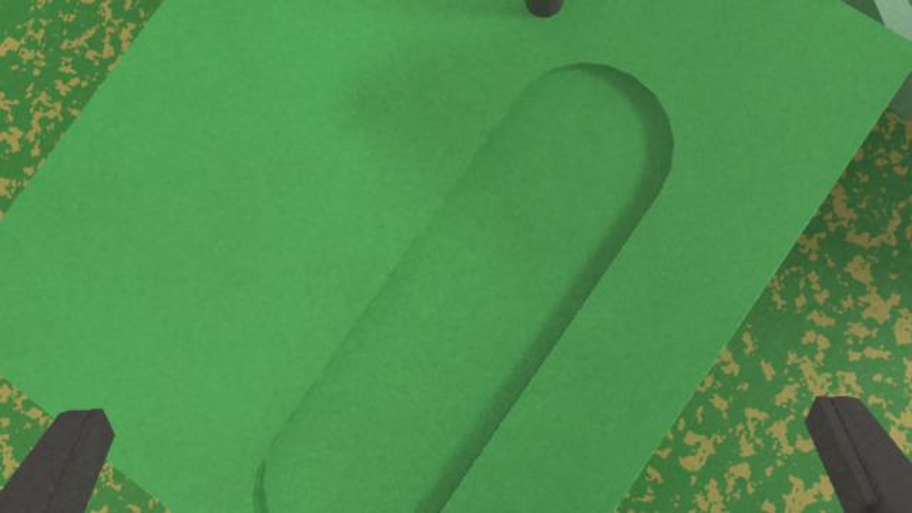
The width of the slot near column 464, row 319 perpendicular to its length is 4.4 cm.
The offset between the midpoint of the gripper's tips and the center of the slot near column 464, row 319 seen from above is 1.9 cm.
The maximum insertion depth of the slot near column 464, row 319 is 0.4 cm.
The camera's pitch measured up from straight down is 9°.
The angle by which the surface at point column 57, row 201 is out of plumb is 90°.
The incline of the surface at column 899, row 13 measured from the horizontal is 0°.
